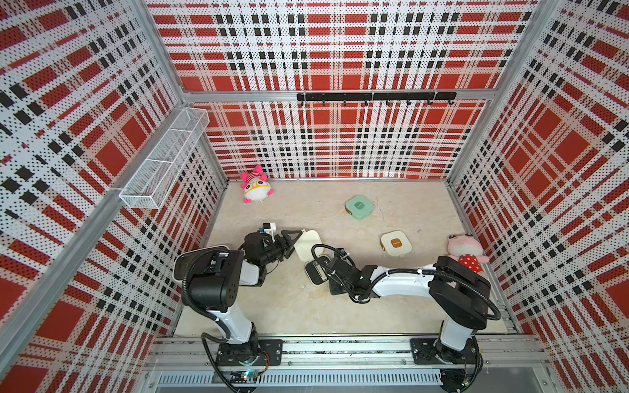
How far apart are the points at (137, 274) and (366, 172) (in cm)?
102.1
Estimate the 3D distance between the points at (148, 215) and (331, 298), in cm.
66.2
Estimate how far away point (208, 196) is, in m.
1.140
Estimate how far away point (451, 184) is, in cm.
126.5
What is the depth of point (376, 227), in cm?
106.6
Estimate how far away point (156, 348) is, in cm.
77.8
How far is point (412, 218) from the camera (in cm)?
108.7
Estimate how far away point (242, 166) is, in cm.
122.2
